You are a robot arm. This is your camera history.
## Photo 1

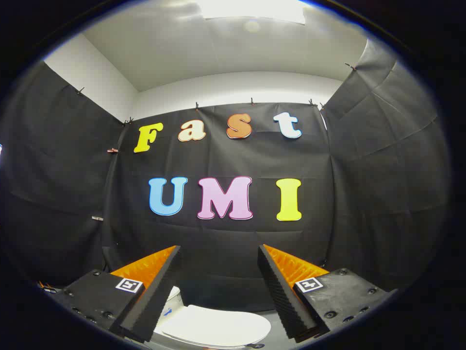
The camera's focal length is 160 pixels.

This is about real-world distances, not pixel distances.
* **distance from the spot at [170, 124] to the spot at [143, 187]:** 68.6 cm.
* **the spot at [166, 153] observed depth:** 118.5 cm.
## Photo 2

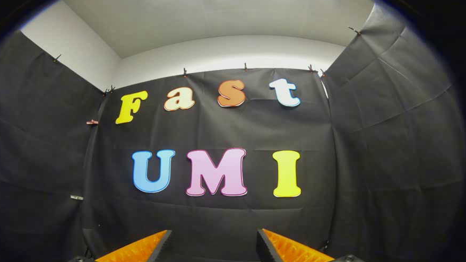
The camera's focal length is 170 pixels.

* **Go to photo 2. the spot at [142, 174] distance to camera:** 101.4 cm.
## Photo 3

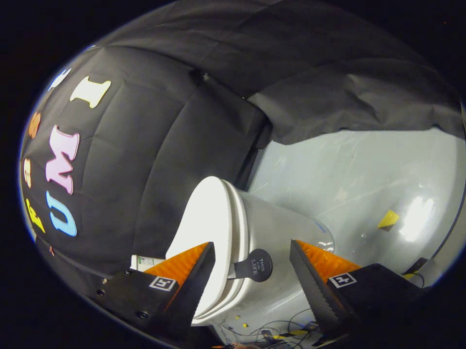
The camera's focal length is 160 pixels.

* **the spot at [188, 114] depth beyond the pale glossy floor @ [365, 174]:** 36.2 cm.
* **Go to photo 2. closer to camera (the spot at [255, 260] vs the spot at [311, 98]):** The spot at [255, 260].
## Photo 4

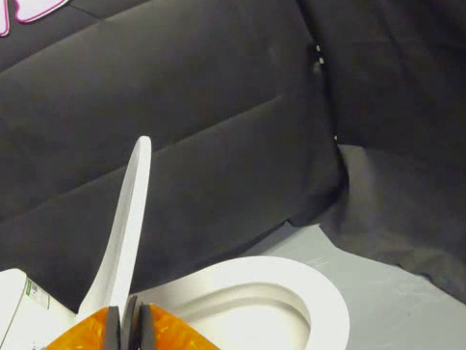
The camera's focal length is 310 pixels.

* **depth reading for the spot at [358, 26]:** 63.4 cm.
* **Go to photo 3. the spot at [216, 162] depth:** 97.5 cm.
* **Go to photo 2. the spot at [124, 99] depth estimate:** 129.5 cm.
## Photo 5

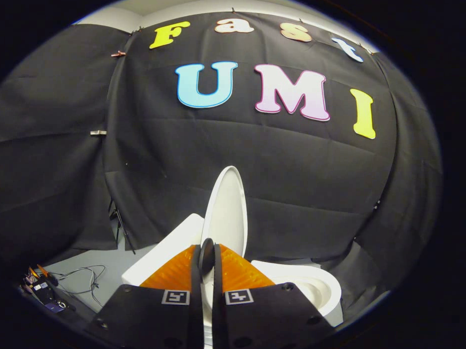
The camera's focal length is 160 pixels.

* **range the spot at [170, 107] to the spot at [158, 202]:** 77.1 cm.
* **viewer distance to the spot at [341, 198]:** 80.0 cm.
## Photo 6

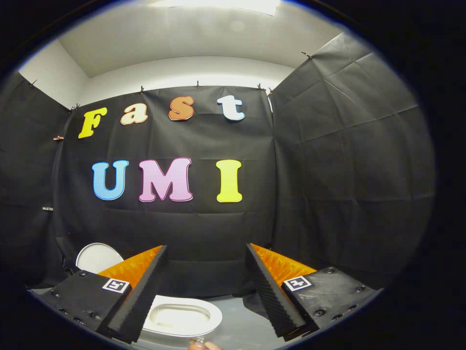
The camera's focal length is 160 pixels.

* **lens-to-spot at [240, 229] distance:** 100.7 cm.
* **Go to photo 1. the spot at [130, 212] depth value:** 107.0 cm.
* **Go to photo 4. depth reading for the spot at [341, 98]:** 91.9 cm.
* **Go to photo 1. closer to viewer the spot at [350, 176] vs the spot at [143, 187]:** The spot at [350, 176].
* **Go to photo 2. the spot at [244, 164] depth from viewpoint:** 100.1 cm.
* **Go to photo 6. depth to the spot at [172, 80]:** 119.6 cm.
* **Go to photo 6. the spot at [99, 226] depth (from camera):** 80.2 cm.
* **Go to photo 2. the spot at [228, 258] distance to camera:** 76.4 cm.
